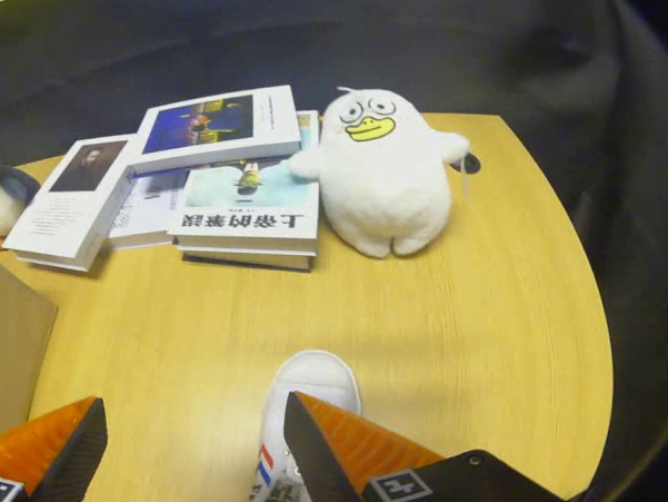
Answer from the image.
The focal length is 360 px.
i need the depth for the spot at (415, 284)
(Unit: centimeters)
42.4 centimeters

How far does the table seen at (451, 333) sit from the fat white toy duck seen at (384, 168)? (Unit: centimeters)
20.9 centimeters

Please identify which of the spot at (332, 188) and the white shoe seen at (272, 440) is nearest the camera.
The white shoe seen at (272, 440)

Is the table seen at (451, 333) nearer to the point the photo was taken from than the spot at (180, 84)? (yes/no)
Yes

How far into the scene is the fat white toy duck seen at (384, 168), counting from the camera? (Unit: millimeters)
351 millimeters

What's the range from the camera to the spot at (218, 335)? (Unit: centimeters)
38.5 centimeters

